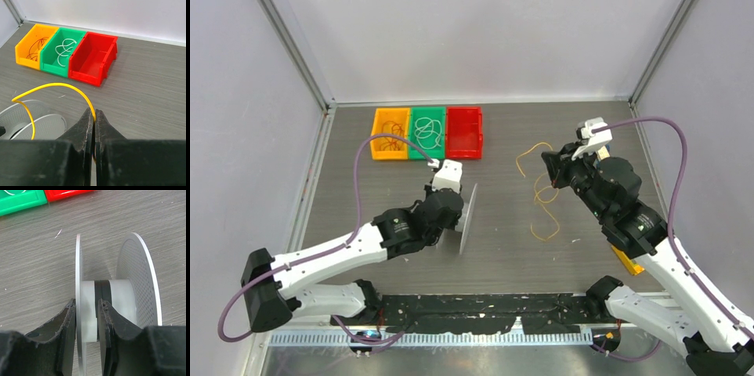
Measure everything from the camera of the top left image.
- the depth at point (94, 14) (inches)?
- Roughly 27.1 in.
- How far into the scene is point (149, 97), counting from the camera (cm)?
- It's 50.9 cm away.
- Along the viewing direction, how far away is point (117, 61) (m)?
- Its depth is about 0.611 m.
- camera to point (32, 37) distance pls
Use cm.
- 68.6 cm.
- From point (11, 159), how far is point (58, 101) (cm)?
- Roughly 54.0 cm in a straight line.
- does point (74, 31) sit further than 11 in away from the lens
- yes
